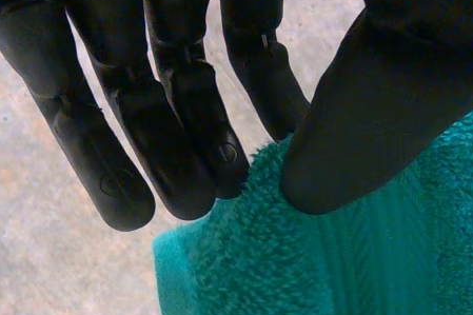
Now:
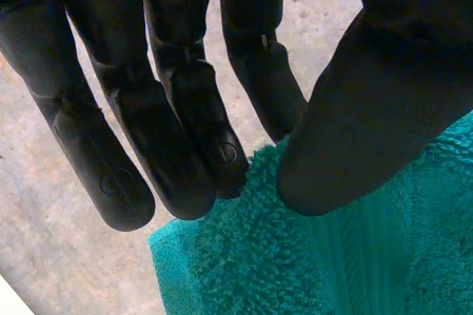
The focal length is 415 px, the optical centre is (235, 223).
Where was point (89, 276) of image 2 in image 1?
[49, 296]
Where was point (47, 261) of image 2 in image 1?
[4, 281]
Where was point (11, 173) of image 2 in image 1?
out of view
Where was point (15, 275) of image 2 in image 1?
out of view
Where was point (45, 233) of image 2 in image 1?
[2, 250]
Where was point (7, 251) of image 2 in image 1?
out of view
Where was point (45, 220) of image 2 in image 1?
[2, 236]
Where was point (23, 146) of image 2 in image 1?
out of view
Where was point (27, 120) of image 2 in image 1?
out of view
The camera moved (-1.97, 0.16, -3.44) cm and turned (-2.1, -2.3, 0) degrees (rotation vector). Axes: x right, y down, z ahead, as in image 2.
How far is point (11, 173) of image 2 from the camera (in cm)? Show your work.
Match in image 1: out of view, so can't triangulate
Depth ≈ 67.9 cm
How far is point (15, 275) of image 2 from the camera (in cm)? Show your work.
Match in image 1: out of view, so can't triangulate
Depth ≈ 69.2 cm
